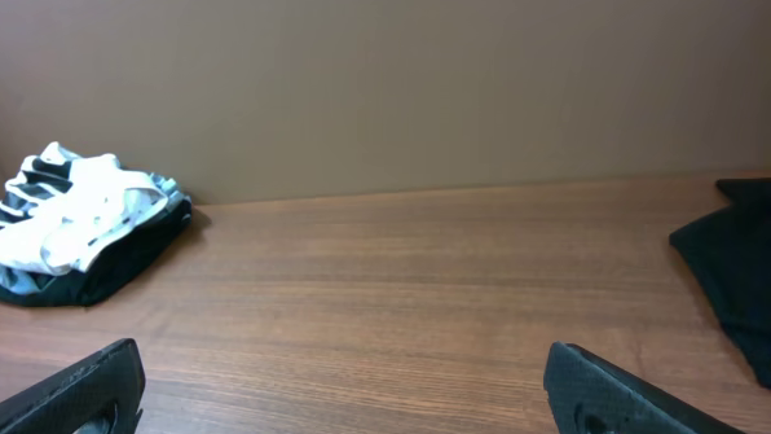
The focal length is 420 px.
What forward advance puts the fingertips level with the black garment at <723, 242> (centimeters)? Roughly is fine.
26 cm
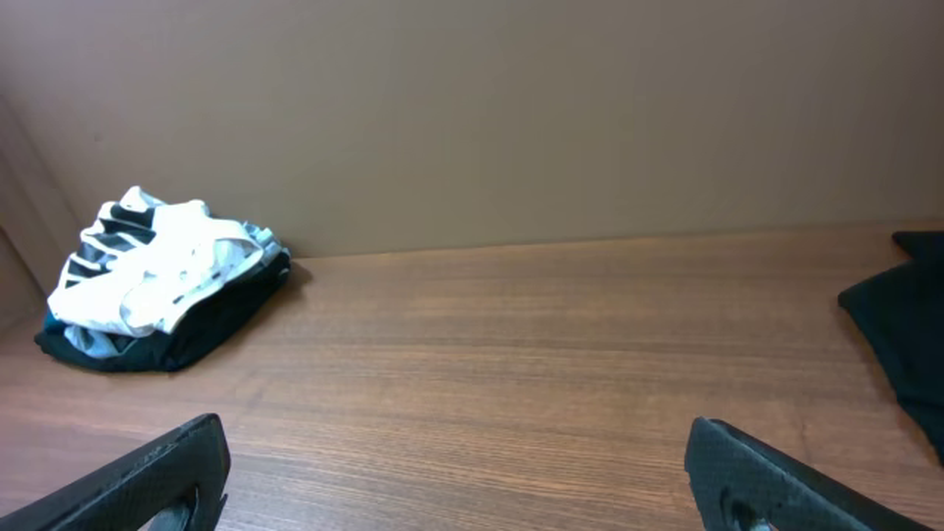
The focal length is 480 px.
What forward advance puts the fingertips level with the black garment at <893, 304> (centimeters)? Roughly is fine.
26 cm
